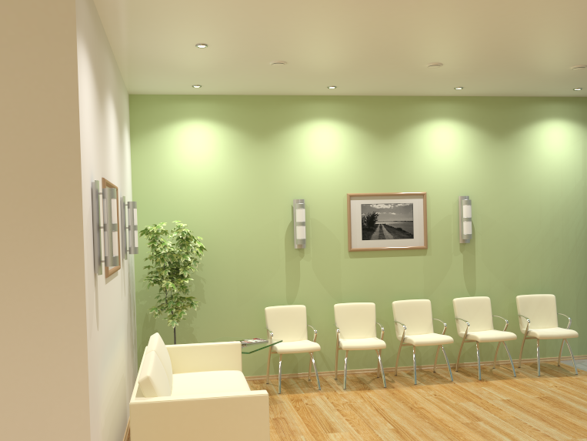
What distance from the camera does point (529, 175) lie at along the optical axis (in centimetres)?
860

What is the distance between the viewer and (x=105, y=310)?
4.71m

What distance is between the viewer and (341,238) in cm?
820

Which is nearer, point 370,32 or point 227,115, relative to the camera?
point 370,32

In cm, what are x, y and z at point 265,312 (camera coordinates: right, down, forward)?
(-33, 107, 785)

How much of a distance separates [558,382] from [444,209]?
7.84 ft

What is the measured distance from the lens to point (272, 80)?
23.8 feet

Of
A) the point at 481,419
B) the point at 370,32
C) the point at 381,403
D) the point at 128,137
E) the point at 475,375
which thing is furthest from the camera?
the point at 475,375

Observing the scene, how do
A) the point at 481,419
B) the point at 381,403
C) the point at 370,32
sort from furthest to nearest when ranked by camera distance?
the point at 381,403, the point at 481,419, the point at 370,32

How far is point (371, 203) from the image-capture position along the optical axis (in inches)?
325

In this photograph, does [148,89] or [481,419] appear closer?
[481,419]

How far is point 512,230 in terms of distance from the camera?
856cm

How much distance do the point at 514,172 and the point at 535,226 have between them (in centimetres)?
73

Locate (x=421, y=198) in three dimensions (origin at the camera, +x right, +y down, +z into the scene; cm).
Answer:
(156, -26, 836)

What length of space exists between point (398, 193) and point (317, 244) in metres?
1.18

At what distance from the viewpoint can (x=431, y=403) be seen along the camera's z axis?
6.75 metres

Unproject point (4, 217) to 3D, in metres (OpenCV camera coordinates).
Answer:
(-1.56, -0.02, 3.68)

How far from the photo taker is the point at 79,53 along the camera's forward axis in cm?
385

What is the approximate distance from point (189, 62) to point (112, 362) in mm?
2884

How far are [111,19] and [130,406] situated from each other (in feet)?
9.09

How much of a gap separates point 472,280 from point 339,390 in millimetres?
2316

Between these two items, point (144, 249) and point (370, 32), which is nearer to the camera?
point (370, 32)

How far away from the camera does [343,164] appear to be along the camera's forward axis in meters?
8.21
